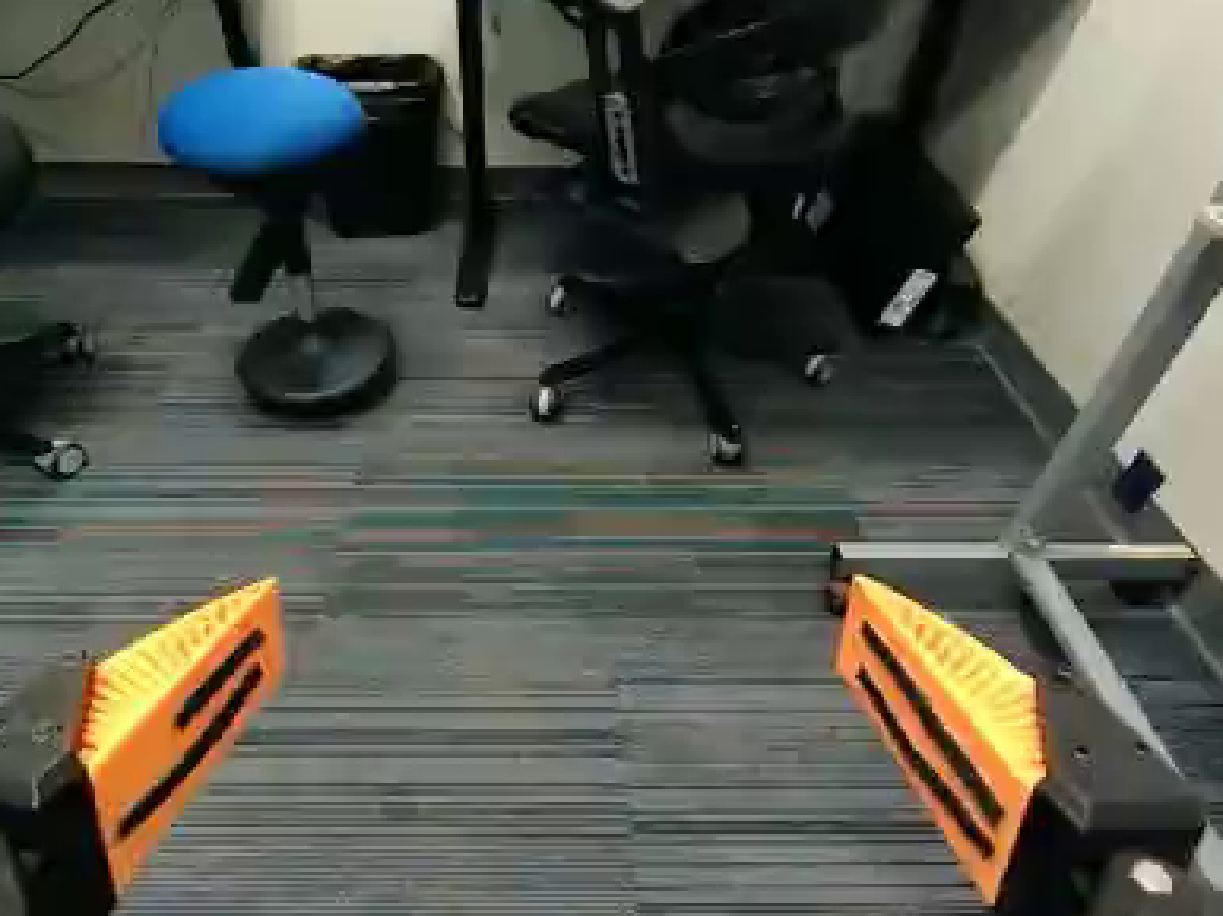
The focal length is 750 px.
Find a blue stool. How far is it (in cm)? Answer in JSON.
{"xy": [264, 128], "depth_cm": 112.4}
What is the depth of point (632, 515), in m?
1.324
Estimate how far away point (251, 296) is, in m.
1.825
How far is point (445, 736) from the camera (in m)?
1.017
